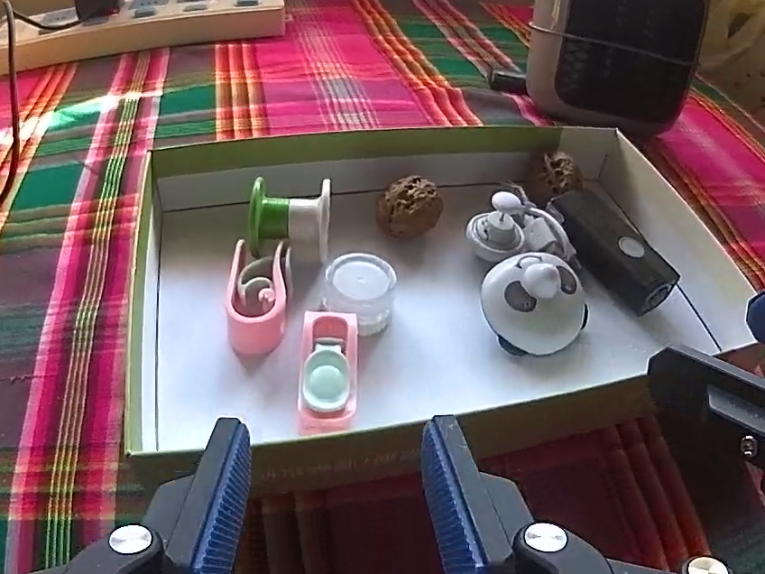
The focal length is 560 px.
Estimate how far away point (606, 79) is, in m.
0.30
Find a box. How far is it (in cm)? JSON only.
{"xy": [436, 359], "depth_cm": 20.3}
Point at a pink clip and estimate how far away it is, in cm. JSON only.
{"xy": [255, 301], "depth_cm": 20.5}
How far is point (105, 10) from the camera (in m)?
0.39
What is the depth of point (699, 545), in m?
0.15
